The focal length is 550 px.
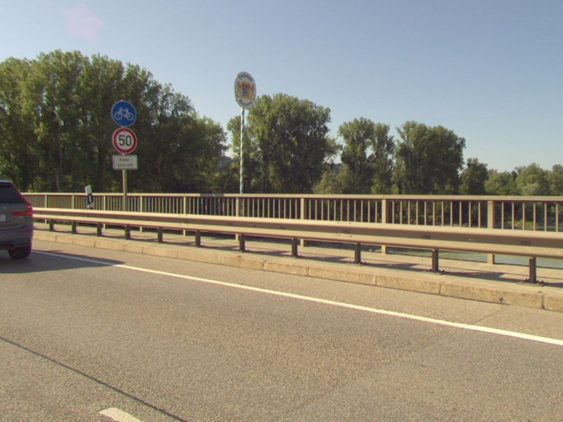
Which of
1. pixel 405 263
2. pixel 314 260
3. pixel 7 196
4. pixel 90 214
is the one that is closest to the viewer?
pixel 405 263

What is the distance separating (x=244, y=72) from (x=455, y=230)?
6.70 meters

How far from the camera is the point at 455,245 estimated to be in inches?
273

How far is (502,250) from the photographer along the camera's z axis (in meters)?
6.54

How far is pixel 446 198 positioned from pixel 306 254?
8.26ft

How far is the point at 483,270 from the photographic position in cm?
753

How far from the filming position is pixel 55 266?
10167mm

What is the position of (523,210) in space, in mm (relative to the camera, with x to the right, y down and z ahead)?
(3475, -4, 7763)

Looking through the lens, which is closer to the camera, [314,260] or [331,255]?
[314,260]

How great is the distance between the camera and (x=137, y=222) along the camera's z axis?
1210 centimetres

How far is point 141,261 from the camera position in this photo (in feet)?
33.5

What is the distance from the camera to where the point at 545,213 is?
754 centimetres

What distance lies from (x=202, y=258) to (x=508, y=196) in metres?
5.34

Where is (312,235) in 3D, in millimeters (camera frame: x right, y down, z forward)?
(485, 368, 8585)

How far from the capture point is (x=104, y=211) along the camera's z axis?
16.1 meters

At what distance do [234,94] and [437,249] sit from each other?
6064mm

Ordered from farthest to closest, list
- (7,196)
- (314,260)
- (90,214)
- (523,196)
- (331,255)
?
(90,214) → (7,196) → (331,255) → (314,260) → (523,196)

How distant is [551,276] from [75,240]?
1061 centimetres

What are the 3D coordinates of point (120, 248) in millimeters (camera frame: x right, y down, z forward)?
(-3431, 780, 12123)

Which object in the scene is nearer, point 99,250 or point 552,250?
point 552,250

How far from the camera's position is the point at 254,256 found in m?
9.66

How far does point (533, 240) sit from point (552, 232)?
24 centimetres

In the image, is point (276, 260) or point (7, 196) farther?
point (7, 196)
